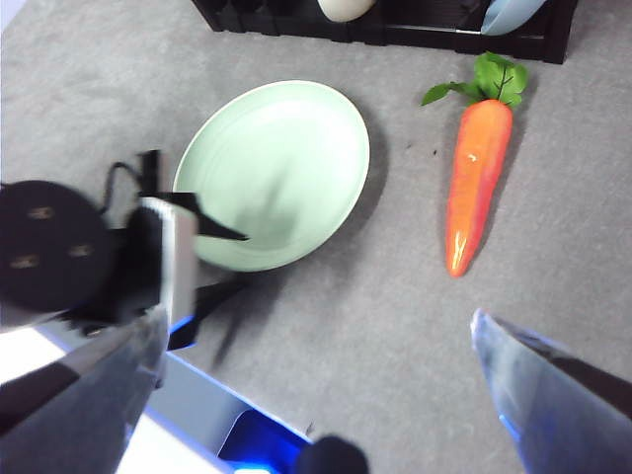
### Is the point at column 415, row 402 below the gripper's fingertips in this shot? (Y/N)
Y.

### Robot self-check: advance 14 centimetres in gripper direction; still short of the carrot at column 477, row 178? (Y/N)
Y.

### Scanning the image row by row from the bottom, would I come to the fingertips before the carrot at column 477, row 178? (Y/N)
Y.

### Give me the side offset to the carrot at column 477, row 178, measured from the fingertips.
11.6 centimetres right to line up with the carrot at column 477, row 178.

